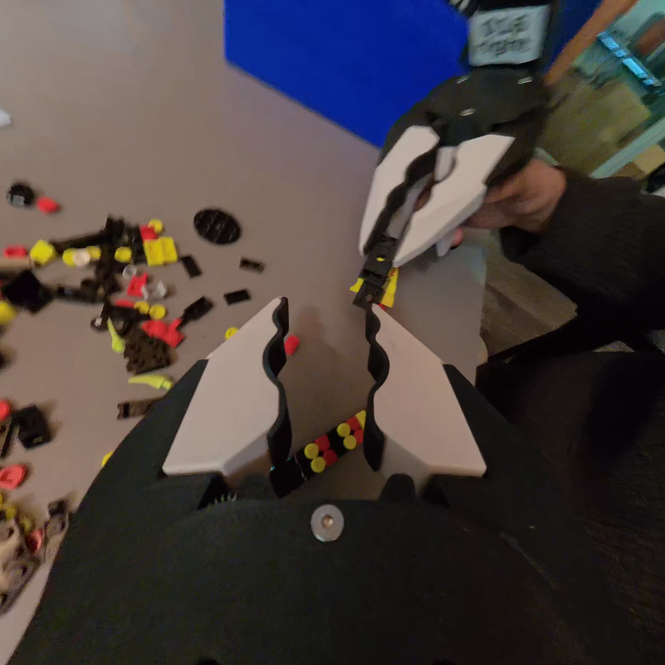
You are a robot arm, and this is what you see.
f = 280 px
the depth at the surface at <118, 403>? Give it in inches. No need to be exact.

about 5 inches

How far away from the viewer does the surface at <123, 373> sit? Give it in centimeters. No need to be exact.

about 15 centimeters

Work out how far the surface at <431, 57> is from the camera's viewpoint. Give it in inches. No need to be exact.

about 10 inches

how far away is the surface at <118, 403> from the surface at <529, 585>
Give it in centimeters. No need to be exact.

about 17 centimeters

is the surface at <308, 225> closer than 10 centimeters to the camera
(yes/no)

no

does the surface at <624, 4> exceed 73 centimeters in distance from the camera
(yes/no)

yes

